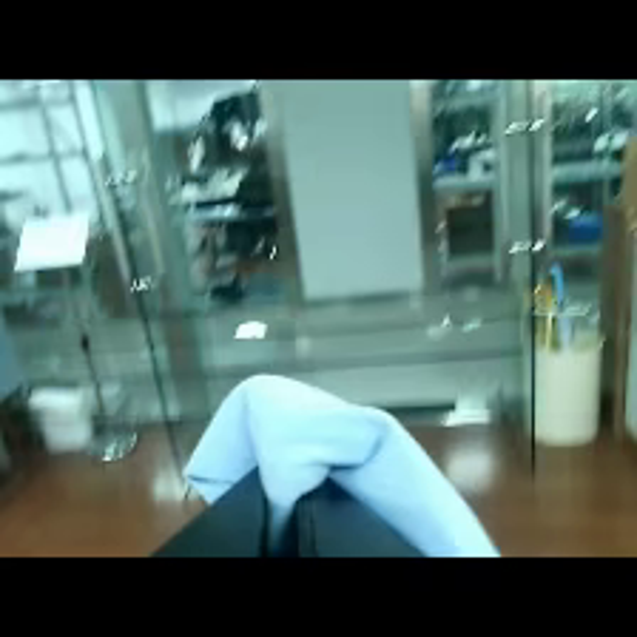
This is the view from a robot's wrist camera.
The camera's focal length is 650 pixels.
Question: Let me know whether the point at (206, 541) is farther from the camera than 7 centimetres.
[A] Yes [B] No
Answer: [A]

